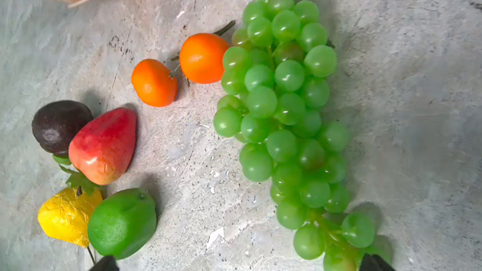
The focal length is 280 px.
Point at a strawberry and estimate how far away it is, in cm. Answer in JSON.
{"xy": [105, 146], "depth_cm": 25.8}
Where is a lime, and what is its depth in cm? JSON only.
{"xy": [121, 222], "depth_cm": 22.9}
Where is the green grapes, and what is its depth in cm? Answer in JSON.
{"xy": [285, 109], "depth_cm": 16.0}
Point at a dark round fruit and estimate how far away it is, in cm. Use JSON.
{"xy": [58, 124], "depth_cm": 28.6}
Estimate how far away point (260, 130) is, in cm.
16.5
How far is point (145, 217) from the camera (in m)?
0.24
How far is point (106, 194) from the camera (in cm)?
30.6
